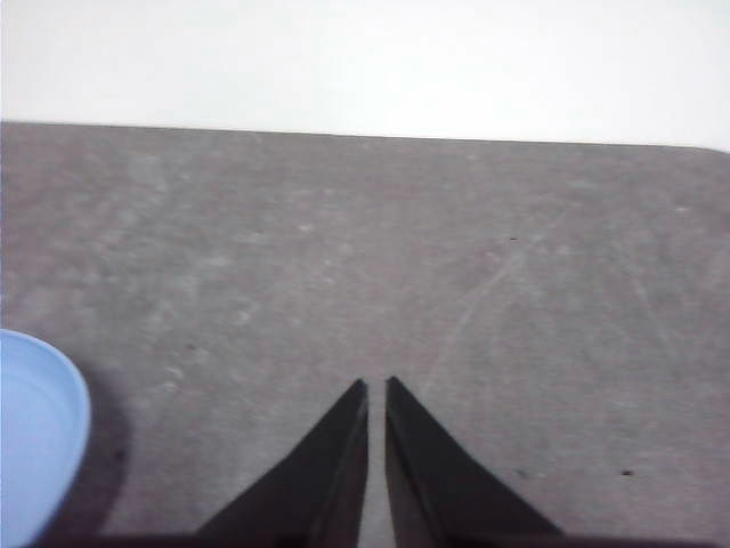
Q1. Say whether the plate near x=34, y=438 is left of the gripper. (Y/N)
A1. Y

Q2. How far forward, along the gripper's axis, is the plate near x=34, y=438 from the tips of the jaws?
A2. Approx. 4 inches

